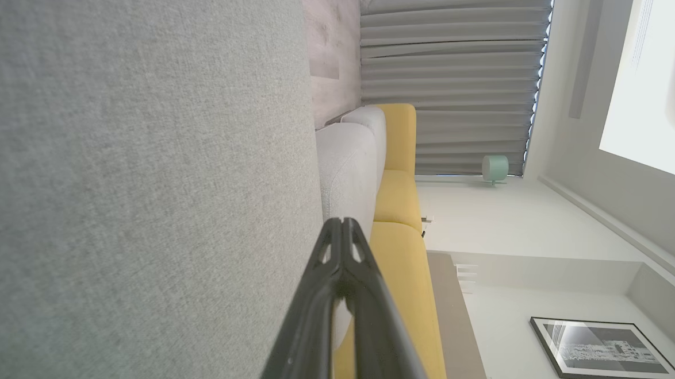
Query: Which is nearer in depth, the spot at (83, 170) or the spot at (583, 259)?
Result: the spot at (83, 170)
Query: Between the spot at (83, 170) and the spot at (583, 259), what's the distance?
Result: roughly 2.40m
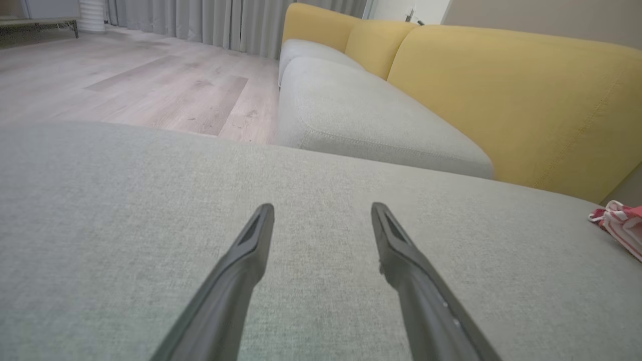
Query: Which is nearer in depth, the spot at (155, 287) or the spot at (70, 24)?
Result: the spot at (155, 287)
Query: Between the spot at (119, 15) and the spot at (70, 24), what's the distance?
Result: roughly 0.92m
